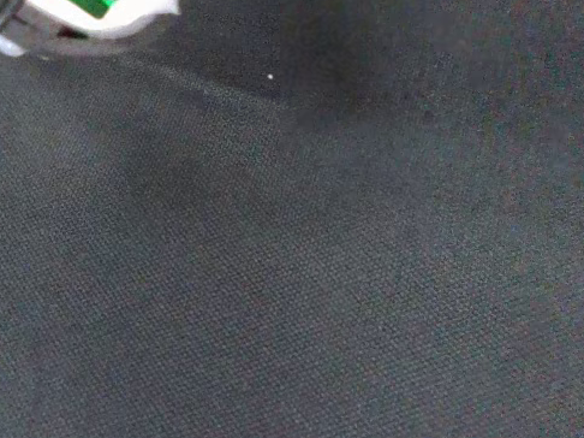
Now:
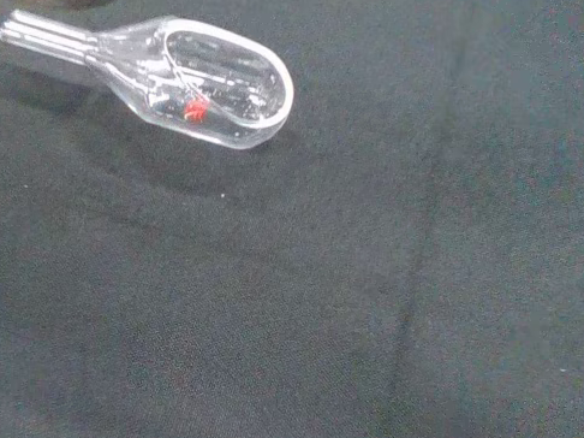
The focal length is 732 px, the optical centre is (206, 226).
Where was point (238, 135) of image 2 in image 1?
moved
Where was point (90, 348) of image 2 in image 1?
[56, 341]
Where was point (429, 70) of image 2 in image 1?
out of view
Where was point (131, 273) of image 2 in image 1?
[123, 213]
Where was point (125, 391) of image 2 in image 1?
[115, 415]
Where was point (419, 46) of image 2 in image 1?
out of view
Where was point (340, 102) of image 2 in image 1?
out of view
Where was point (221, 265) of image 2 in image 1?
[273, 192]
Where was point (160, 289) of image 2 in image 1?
[171, 237]
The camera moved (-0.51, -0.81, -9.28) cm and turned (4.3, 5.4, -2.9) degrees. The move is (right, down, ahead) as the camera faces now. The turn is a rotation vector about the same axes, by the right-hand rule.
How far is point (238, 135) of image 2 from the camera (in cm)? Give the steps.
In image 1: it moved, so can't triangulate
Estimated depth ~ 25.2 cm
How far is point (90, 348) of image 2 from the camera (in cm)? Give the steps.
In image 1: (56, 341)
Lens distortion: small
With the camera's turn undone = (56, 341) rotated by (-4.3, -5.4, 2.9) degrees = (-28, 392)
Parallax in x = -28 - 90 = -118 px
Pixels from centre = -28 - 206 = -234 px
Depth = (focal length * move right - pixels from centre * move ahead) / parallax = (732 * (-0.51) - (-234) * (-9.28)) / (-118) = (-373.32 - 2171.52) / (-118) = -2544.84 / (-118) = 21.6 cm
